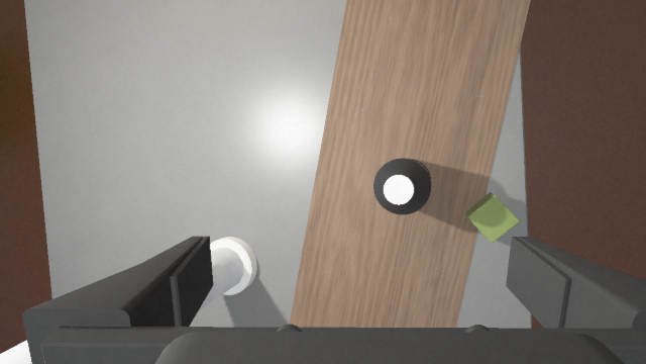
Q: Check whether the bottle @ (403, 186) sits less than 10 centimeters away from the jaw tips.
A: No
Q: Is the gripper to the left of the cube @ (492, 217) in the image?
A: Yes
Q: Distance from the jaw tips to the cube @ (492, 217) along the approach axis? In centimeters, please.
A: Ignoring sideways offset, the cube @ (492, 217) is ahead of the fingertips along the gripper's pointing direction by 33.5 centimeters.
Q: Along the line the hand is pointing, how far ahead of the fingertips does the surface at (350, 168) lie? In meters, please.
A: The axial distance from the jaws to the surface at (350, 168) is 0.433 meters.
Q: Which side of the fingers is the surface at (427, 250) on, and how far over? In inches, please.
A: The lateral shift required before the jaws line up with the surface at (427, 250) is 5.1 inches to the right.
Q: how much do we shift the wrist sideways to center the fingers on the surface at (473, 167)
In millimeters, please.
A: The TCP must translate sideways to align with the surface at (473, 167), by 186 millimeters to the right.
